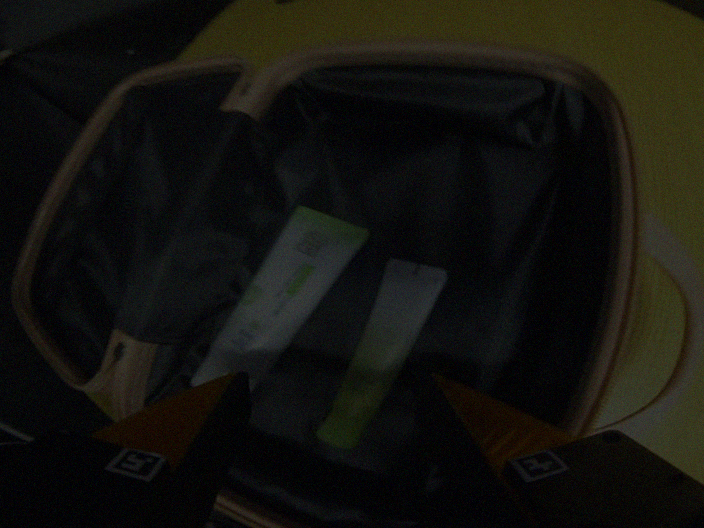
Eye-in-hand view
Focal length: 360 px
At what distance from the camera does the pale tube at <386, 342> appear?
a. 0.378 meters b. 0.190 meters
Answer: b.
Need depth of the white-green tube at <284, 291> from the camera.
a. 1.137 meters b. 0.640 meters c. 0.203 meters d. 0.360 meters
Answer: c.
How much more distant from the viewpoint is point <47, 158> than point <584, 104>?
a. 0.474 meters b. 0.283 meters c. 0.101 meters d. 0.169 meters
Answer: b.
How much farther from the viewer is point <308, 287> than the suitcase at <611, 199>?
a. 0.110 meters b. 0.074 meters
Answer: b.
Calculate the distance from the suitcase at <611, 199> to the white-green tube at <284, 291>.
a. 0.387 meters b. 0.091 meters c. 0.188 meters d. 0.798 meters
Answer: c.
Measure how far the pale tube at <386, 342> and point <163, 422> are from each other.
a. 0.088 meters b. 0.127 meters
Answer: b.
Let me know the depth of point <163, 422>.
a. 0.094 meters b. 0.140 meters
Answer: a.
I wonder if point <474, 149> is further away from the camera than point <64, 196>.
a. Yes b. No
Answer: b.
